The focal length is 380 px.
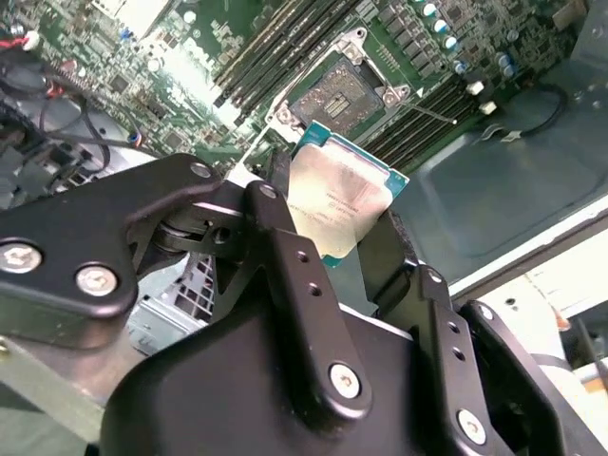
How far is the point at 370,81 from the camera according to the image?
0.291 m

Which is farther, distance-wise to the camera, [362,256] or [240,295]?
[362,256]

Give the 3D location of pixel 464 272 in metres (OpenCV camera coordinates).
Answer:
(0.094, 0.027, 0.220)

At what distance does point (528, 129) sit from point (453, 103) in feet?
0.198

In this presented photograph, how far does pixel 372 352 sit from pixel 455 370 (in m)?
0.018

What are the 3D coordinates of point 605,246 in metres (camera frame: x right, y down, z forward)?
(0.332, 0.022, 0.407)

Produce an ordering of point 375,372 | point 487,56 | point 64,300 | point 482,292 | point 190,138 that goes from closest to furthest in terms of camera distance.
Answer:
point 64,300
point 375,372
point 482,292
point 487,56
point 190,138

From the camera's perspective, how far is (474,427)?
0.219 feet

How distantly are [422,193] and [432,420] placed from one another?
0.856 feet

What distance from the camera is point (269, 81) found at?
29.2 centimetres

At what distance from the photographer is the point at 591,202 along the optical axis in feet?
0.605

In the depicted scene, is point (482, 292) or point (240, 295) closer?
point (240, 295)

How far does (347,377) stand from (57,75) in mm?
330

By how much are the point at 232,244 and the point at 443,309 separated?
2.37 inches

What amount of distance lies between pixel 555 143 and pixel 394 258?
181mm

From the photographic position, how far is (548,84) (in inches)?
10.79

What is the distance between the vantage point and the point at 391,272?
0.130 metres

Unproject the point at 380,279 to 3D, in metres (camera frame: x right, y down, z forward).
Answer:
(0.028, 0.019, 0.135)

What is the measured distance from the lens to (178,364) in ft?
0.190

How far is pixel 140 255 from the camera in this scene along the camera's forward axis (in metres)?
0.091

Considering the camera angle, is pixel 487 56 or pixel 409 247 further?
pixel 487 56

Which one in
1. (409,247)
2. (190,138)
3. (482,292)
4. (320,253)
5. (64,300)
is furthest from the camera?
(190,138)

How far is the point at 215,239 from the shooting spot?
106 mm
